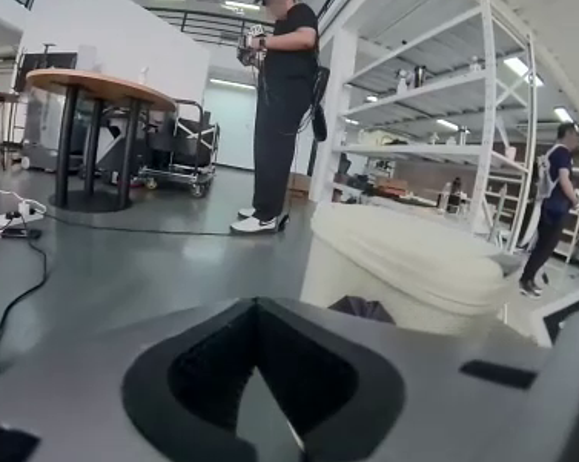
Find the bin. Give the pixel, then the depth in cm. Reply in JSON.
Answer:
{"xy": [409, 264], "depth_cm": 22.1}

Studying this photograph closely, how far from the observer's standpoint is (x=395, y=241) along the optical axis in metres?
0.239

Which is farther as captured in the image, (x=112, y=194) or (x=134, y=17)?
(x=134, y=17)

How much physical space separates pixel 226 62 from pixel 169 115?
283.2 cm

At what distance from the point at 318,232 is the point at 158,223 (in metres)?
1.147

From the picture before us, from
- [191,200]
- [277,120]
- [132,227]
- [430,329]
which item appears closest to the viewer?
[430,329]

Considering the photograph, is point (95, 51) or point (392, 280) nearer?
point (392, 280)

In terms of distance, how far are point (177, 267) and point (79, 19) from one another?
4692mm

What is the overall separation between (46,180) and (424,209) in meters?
3.072

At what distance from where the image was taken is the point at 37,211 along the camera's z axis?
78.0 centimetres

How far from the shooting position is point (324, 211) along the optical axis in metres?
0.355

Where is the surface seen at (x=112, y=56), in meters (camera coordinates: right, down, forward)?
(-2.699, -2.636, 2.273)

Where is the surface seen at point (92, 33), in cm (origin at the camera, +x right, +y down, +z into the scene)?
(-307.8, -305.3, 199.7)

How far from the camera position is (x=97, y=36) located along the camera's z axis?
204.8cm

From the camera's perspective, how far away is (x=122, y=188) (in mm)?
1258

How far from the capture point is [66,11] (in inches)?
65.18

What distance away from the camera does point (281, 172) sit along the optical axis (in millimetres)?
1432

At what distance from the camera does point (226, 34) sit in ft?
13.040
